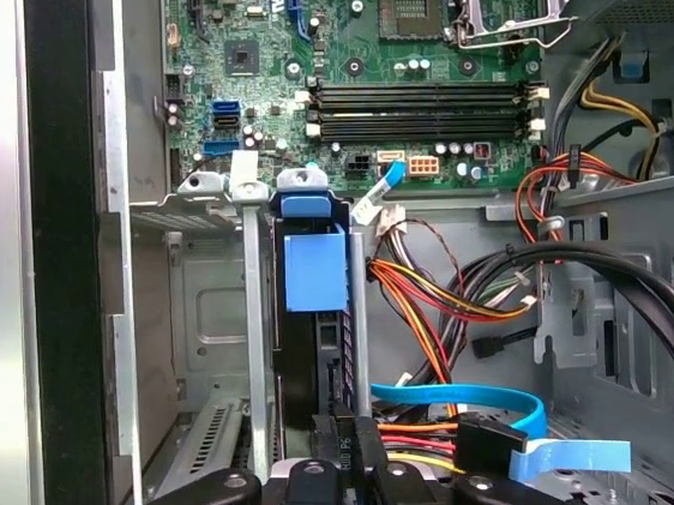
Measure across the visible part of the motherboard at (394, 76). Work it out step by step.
Physical size ≈ 24.0 cm
Opposite edges: (166, 76), (540, 76)
Size in pixels = 540 - 166 = 374 px
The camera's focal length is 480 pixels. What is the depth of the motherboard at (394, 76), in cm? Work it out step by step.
Depth = focal length · physical size / size in pixels = 480 · 24.0 / 374 = 30.8 cm
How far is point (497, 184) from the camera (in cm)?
30.9
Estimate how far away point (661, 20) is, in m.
0.281
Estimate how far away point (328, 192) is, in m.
0.160
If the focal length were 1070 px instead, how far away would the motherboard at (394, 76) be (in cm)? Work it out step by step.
Depth = focal length · physical size / size in pixels = 1070 · 24.0 / 374 = 68.7 cm
